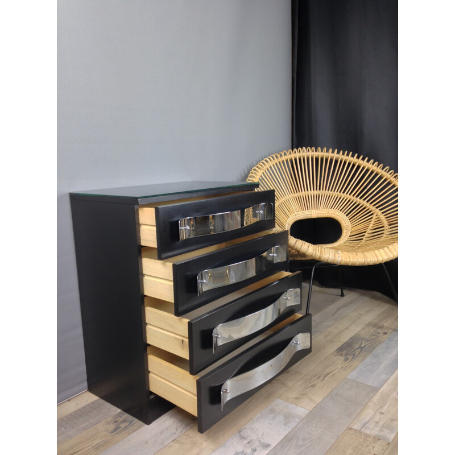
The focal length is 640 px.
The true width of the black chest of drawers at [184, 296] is 0.70 m.
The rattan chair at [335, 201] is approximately 0.76 m in width.
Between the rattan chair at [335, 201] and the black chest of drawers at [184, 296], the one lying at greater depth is the rattan chair.
